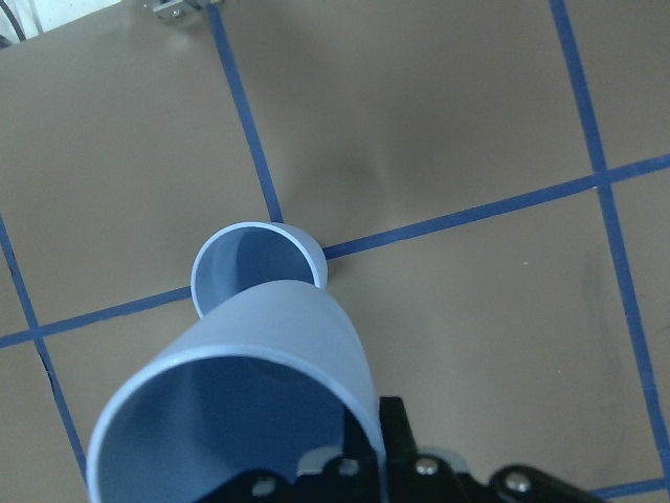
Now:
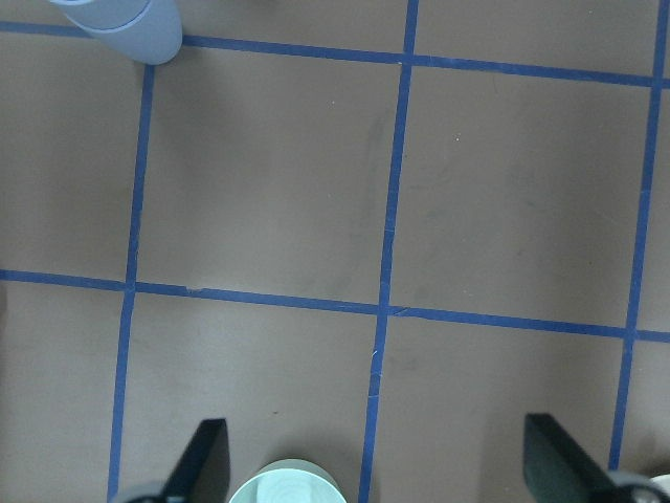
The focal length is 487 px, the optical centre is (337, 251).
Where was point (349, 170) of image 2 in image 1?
[573, 335]
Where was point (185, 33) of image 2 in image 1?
[323, 246]
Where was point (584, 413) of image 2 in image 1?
out of view
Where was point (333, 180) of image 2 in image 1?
[557, 353]
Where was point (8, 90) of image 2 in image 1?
hidden
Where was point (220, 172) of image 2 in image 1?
[418, 385]
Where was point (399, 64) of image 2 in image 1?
[594, 189]
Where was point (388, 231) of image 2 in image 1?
[648, 389]
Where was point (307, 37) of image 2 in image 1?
[465, 199]
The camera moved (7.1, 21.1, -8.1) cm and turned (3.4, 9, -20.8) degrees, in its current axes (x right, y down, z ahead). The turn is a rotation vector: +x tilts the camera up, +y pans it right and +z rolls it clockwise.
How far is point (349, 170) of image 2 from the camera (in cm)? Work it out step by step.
Same point in image 1: (573, 335)
Lens distortion: small
With the camera's turn undone = (573, 335) rotated by (-3.4, -9, 20.8) degrees = (442, 421)
Disparity in y = 421 − 170 = 251 px
Pixels from centre = 421 − 251 = 170 px
Depth = (focal length × move down − pixels from centre × move ahead) / disparity = (487 × 21.1 − 170 × (-8.1)) / 251 = (10275.7 − (-1377)) / 251 = 11652.7 / 251 = 46.4 cm
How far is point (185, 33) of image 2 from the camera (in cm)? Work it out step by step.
Same point in image 1: (323, 246)
Lens distortion: small
With the camera's turn undone = (323, 246) rotated by (-3.4, -9, 20.8) degrees = (245, 256)
Disparity in y = 256 − 33 = 223 px
Pixels from centre = 256 − 251 = 5 px
Depth = (focal length × move down − pixels from centre × move ahead) / disparity = (487 × 21.1 − 5 × (-8.1)) / 223 = (10275.7 − (-40.5)) / 223 = 10316.2 / 223 = 46.3 cm
